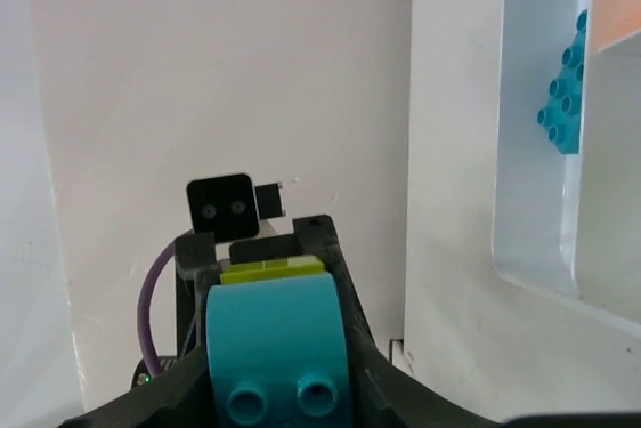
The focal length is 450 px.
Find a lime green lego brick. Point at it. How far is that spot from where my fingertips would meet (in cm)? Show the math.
Where the fingertips would meet: at (287, 335), depth: about 14.9 cm
Lime green lego brick: at (305, 265), depth: about 14.5 cm
Forward = object depth - fingertip depth = 14.5 - 14.9 = -0.4 cm
Right of the fingertips: about 0.6 cm
Down from the fingertips: about -2.3 cm
Straight-line distance = sqrt(forward^2 + right^2 + down^2) = sqrt((-0.4)^2 + 0.6^2 + (-2.3)^2) = 2.4 cm
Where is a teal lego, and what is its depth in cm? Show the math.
Location: (276, 347)
Opposite edges: (215, 402), (348, 386)
Size in pixels = sqrt((348 - 215)^2 + (402 - 386)^2) = 134 px
Real size: about 3.1 cm
Distance = focal length * real size / size in pixels = 450 * 3.1 / 134 = 10.4 cm
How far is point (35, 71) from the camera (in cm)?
66.5
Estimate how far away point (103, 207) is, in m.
0.700
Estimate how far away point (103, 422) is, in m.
0.073
